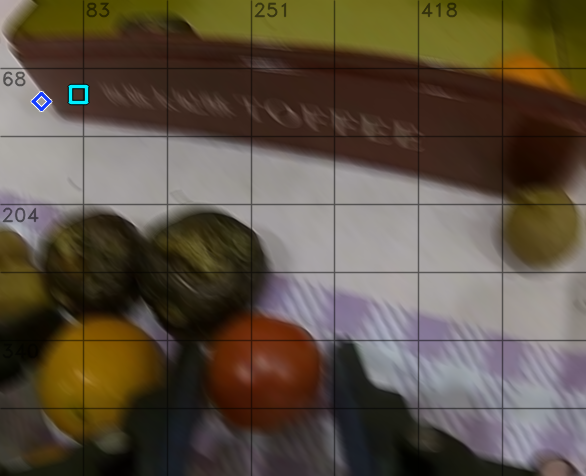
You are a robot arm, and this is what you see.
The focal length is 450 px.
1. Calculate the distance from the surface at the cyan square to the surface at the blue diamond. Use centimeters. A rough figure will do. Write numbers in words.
five centimetres
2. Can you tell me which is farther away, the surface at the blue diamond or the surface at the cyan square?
the surface at the blue diamond
